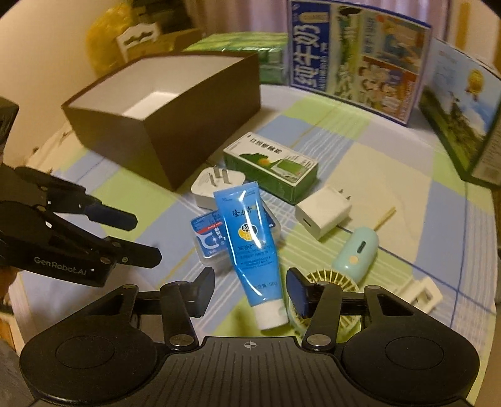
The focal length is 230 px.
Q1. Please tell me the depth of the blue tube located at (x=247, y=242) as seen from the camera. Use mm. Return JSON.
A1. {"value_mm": 210}

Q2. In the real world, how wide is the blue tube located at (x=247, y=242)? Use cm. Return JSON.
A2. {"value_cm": 4.0}

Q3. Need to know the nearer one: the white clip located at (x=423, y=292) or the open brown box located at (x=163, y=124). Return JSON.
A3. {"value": "white clip"}

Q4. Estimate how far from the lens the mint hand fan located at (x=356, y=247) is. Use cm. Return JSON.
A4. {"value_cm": 20.5}

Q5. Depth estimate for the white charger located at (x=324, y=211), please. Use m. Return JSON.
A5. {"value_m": 0.239}

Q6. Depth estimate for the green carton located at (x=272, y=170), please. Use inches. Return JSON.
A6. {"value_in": 10.8}

